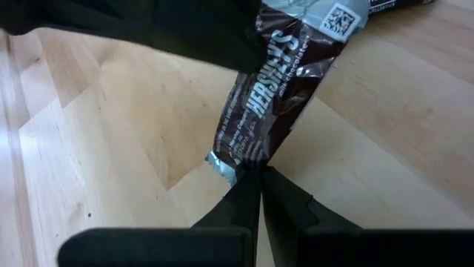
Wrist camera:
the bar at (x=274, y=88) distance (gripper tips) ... 1.7 inches
